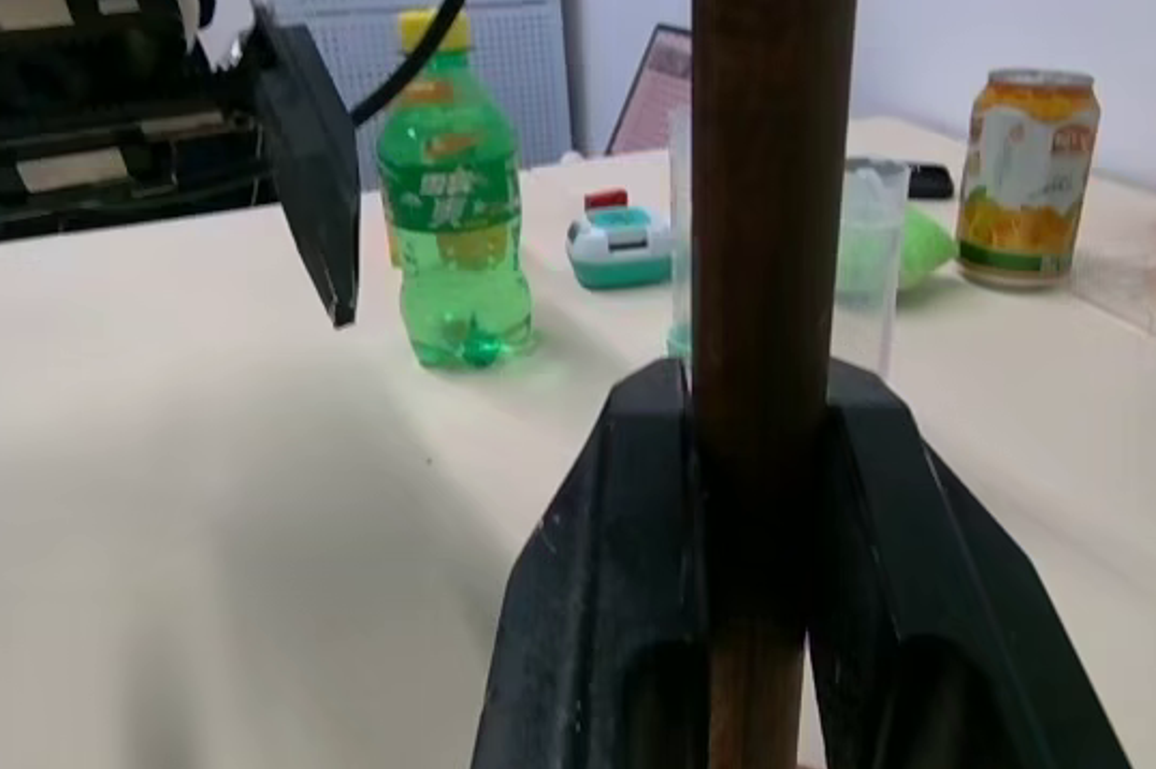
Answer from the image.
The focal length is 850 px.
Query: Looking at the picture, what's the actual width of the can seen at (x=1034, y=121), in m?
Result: 0.063
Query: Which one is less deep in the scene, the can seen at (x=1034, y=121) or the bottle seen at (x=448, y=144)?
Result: bottle
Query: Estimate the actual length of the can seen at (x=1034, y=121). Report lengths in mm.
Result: 117
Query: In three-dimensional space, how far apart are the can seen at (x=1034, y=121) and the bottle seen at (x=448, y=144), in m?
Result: 0.299
